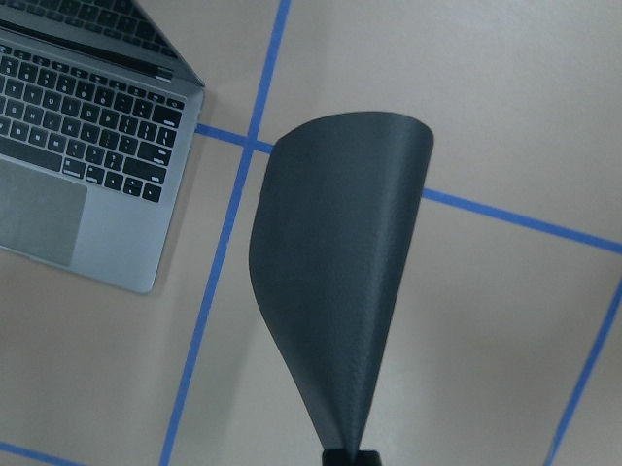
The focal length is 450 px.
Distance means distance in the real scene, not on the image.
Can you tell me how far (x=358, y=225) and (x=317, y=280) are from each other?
0.079ft

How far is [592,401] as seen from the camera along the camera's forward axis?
18.14 inches

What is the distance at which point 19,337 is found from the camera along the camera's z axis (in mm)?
472

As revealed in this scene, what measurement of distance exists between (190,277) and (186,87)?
0.185 m

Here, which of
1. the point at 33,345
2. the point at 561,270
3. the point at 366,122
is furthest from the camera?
the point at 33,345

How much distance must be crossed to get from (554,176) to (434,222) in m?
0.120

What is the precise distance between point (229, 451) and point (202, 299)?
0.174 metres

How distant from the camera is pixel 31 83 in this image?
0.426 meters

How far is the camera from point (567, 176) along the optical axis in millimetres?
426

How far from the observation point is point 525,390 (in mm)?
461

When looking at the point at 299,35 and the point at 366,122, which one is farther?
the point at 299,35

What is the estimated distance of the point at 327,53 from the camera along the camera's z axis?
41.7cm

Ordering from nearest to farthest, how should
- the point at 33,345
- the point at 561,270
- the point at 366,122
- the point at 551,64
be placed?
1. the point at 366,122
2. the point at 551,64
3. the point at 561,270
4. the point at 33,345

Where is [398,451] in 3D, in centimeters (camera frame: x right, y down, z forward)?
(9.4, 23.6, 47.8)

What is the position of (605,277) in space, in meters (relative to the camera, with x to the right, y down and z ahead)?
(0.290, 0.045, 0.440)

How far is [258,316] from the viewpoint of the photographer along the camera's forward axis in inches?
18.13

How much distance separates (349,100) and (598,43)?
231 millimetres

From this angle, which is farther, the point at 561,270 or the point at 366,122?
the point at 561,270

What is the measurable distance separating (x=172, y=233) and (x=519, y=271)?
0.347 meters

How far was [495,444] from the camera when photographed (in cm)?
47.2

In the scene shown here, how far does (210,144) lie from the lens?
435 millimetres

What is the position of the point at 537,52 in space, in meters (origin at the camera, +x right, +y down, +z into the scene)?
(0.207, -0.164, 0.409)
